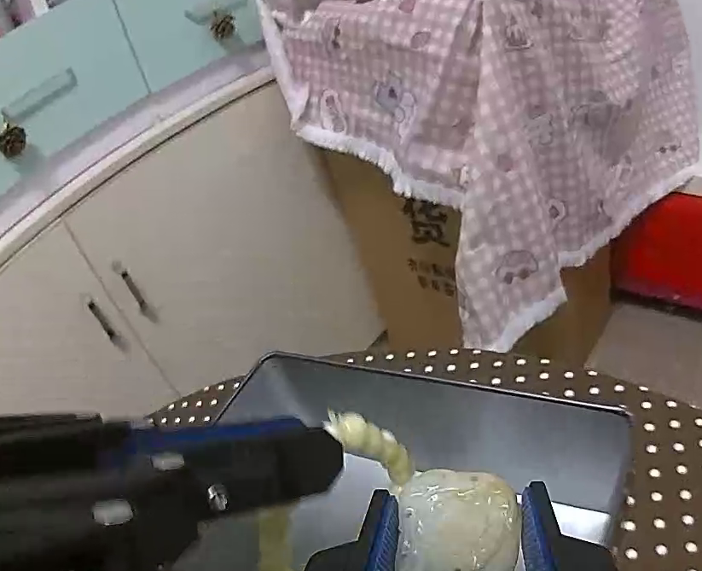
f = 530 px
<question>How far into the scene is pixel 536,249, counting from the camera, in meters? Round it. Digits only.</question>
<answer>0.73</answer>
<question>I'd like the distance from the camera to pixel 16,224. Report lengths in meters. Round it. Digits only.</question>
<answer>0.75</answer>
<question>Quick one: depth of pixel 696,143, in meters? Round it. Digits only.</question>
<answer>0.95</answer>
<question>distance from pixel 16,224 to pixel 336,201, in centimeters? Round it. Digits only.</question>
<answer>64</answer>
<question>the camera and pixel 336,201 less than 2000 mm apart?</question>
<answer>yes</answer>
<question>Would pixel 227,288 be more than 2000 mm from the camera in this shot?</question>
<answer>no</answer>
